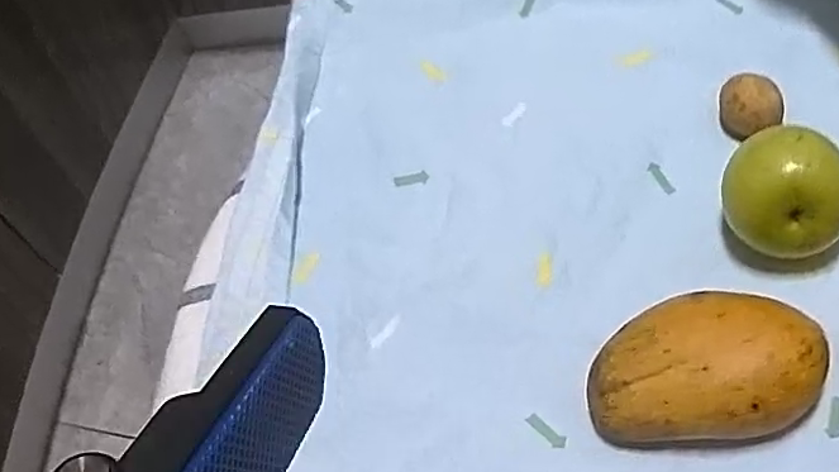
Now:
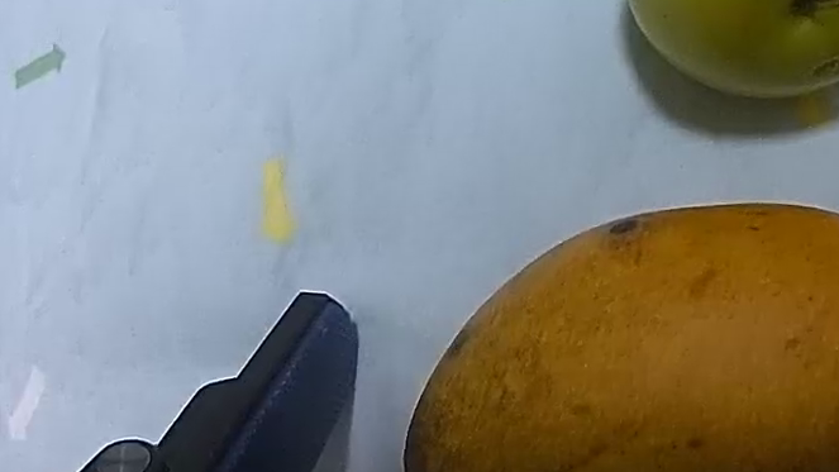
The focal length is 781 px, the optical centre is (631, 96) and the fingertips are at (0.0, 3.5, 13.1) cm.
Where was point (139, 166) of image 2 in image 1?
[471, 241]
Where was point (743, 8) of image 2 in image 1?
[767, 214]
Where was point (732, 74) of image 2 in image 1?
[763, 244]
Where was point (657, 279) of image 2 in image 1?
[702, 310]
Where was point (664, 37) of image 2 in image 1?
[735, 224]
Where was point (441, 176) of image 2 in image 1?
[623, 271]
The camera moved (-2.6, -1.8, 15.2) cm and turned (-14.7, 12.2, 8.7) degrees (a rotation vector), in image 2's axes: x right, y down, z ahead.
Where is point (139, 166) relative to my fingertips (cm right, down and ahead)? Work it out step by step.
Same point in image 1: (471, 241)
Lens distortion: too large to triangulate
Depth ≈ 12.4 cm
Right of the camera ≈ -9.1 cm
Down from the camera ≈ 1.3 cm
From the fingertips = (right, down, depth) − fingertips = (-9.1, 1.3, 12.4) − (0.0, 3.5, 13.1) = (-9.1, -2.2, -0.7) cm
Between the fingers? no
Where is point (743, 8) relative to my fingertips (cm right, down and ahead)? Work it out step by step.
Same point in image 1: (767, 214)
Lens distortion: small
Corrected for the turn = (767, 214) rotated by (14.7, -12.2, -8.7) degrees = (600, 3)
Parallax in x = 600 − 743 = -143 px
Pixels from centre = 600 − 631 = -31 px
Depth = (focal length × move right − pixels from centre × move ahead) / parallax = (781 × (-2.6) − (-31) × 15.2) / (-143) = (-2030.6 − (-471.2)) / (-143) = -1559.4 / (-143) = 10.9 cm
Right of the camera = (x − centre x) × depth / focal length = (743 − 631) × 10.9 / 781 = 1.6 cm
Down from the camera = (y − centre y) × depth / focal length = (8 − 96) × 10.9 / 781 = -1.2 cm
From the fingertips = (right, down, depth) − fingertips = (1.6, -1.2, 10.9) − (0.0, 3.5, 13.1) = (1.6, -4.7, -2.2) cm
Between the fingers? no
